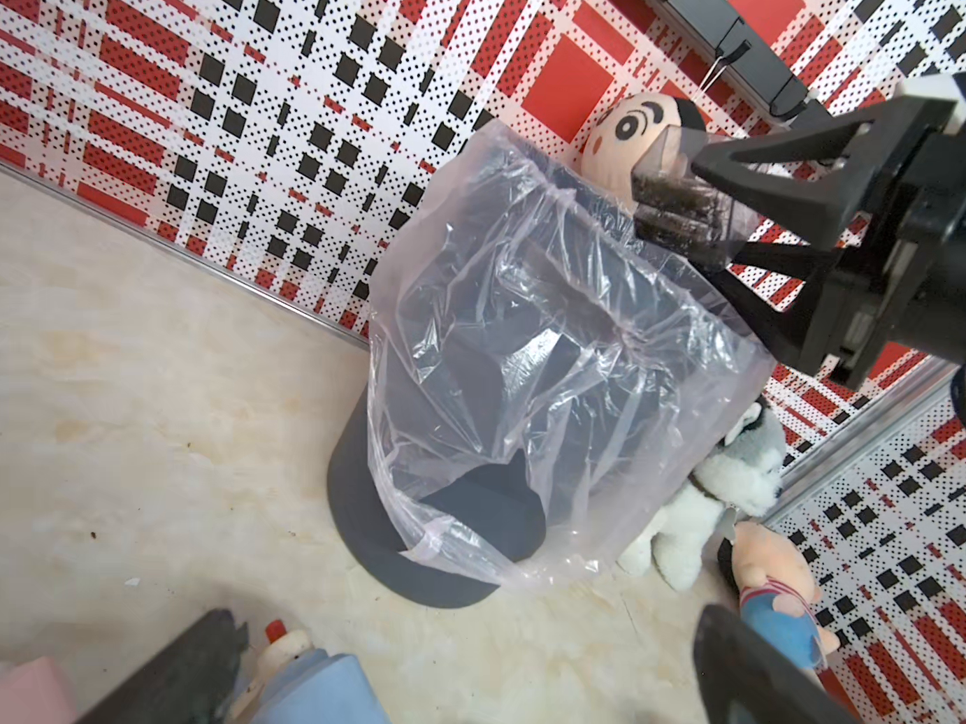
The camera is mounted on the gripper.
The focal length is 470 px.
How far would my fingertips travel in a straight line to get to the tray @ 675,190? No need to be exact. Tell me briefly.
=> Right now, the tray @ 675,190 is 23 centimetres from the gripper tips.
